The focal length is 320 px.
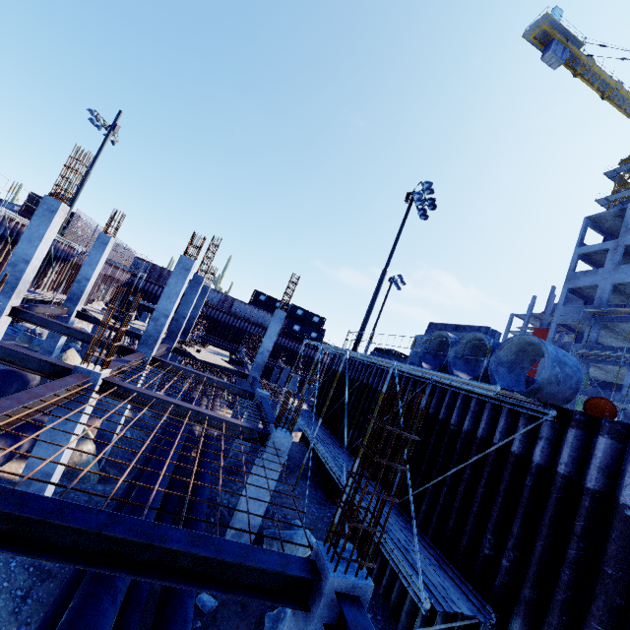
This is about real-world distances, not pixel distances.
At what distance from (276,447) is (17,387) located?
30.5ft

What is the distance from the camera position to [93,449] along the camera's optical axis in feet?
37.5

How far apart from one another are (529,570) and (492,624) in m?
1.33

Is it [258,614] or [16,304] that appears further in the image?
[16,304]

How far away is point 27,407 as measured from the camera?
17.2 feet

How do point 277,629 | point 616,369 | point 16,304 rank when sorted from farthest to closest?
point 616,369
point 16,304
point 277,629

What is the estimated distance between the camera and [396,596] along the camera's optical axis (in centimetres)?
820

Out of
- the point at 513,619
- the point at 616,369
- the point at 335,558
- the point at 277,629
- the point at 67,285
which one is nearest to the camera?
the point at 335,558

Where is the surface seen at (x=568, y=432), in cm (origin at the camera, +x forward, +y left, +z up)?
(605, -487, -226)

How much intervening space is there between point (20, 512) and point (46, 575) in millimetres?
5894

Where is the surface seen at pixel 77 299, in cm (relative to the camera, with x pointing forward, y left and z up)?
(1598, 1206, 77)

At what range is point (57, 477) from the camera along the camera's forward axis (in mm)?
7543

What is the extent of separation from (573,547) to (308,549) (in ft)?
20.9

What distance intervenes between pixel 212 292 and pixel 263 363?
2817cm

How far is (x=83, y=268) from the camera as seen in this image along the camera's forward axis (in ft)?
52.7

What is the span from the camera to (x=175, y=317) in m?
17.2

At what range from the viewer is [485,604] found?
6.03 m

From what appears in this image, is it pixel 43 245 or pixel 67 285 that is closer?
pixel 43 245

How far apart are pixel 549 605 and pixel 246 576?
17.7ft

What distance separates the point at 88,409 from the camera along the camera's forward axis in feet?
24.8

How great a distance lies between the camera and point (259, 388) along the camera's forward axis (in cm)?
1500

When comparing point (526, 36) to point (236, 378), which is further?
point (526, 36)

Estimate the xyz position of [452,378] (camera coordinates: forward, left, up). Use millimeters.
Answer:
(7875, -3433, -1587)
